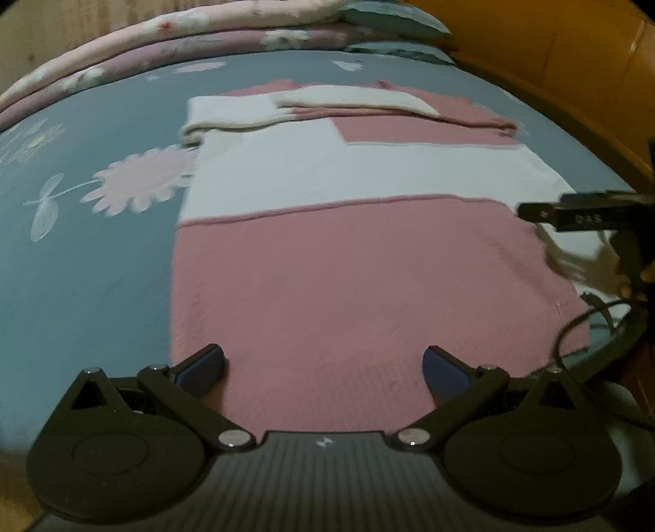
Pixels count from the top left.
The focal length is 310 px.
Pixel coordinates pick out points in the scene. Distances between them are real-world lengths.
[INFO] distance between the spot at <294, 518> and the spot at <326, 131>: 333 millimetres.
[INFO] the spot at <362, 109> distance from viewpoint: 348 millimetres.
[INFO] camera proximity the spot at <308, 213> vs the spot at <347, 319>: The spot at <347, 319>.
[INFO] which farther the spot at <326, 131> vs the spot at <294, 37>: The spot at <294, 37>.
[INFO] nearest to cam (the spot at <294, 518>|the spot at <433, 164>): The spot at <294, 518>.
